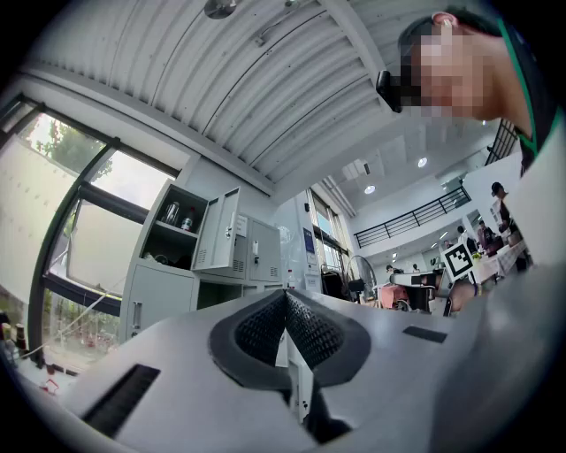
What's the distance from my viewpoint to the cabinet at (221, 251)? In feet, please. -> 1.8 ft.
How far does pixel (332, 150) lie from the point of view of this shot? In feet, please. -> 4.8 ft.
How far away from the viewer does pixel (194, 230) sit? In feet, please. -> 2.7 ft.
